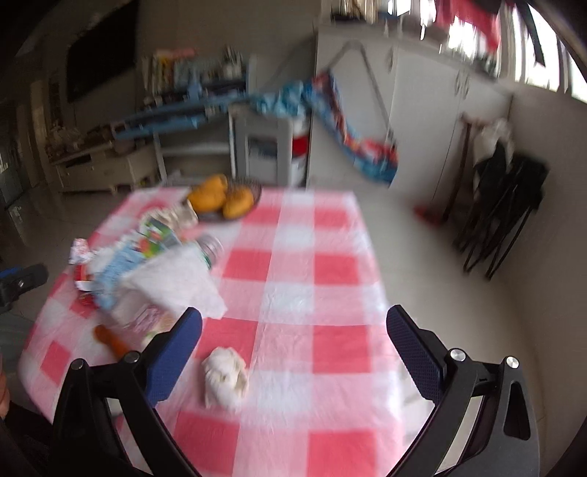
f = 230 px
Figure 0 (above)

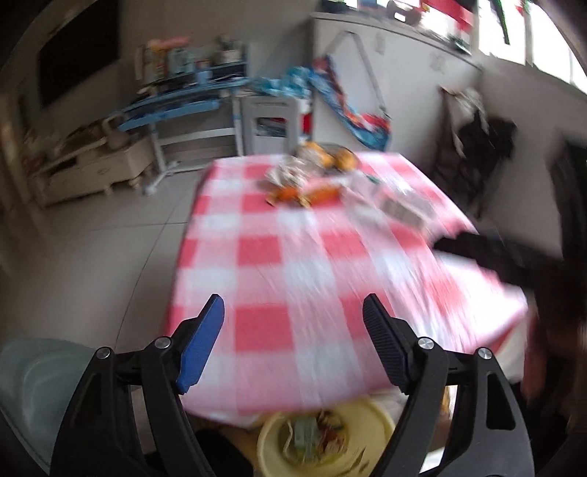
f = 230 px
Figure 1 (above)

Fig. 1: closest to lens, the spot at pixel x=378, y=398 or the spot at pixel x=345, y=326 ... The spot at pixel x=378, y=398
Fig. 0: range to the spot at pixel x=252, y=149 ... 46.2 inches
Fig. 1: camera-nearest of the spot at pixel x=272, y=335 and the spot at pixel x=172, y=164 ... The spot at pixel x=272, y=335
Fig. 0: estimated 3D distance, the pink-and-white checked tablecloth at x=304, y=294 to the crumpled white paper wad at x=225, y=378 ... 5.1 inches
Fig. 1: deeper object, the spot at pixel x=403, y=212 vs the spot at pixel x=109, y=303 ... The spot at pixel x=109, y=303
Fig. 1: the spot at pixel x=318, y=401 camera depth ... 6.2 inches
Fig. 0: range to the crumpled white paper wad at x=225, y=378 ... 6.3 inches
